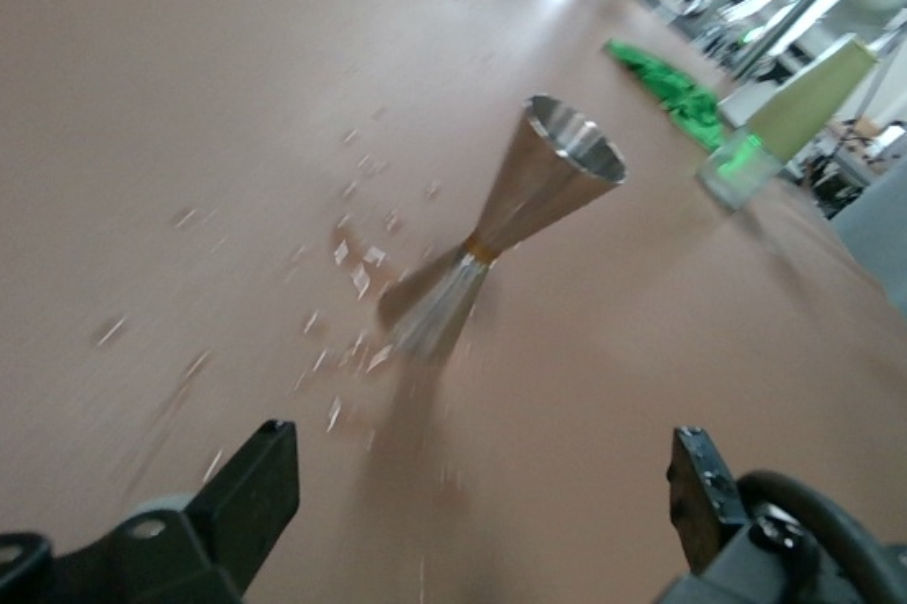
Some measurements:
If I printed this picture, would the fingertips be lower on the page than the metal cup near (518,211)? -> yes
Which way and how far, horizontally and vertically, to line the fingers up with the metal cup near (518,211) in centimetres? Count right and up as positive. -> [+0.8, +5.9]
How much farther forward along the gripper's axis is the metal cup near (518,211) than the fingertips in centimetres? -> 6.3
